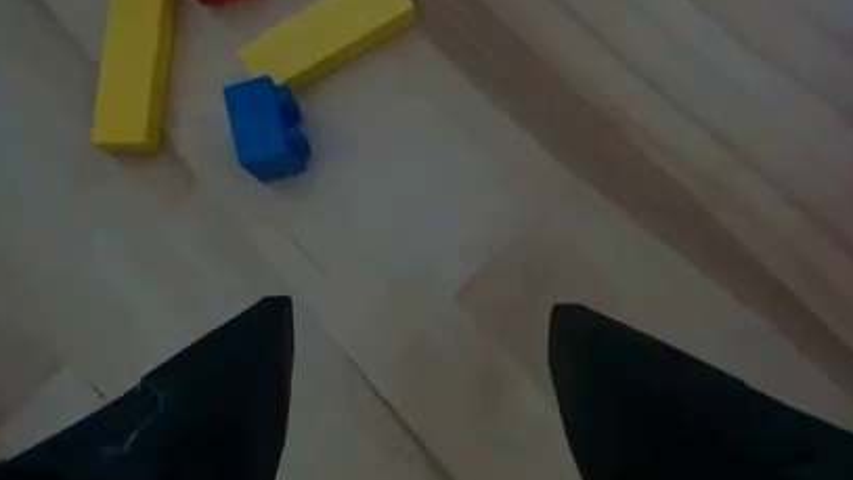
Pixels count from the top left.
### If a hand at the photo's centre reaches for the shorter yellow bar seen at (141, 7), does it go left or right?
Left.

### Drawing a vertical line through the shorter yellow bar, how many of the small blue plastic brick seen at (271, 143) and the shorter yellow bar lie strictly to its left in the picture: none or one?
None.

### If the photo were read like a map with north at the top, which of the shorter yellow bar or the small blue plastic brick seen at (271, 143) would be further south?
The small blue plastic brick.

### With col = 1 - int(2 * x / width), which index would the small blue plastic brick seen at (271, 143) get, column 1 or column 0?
Column 1.

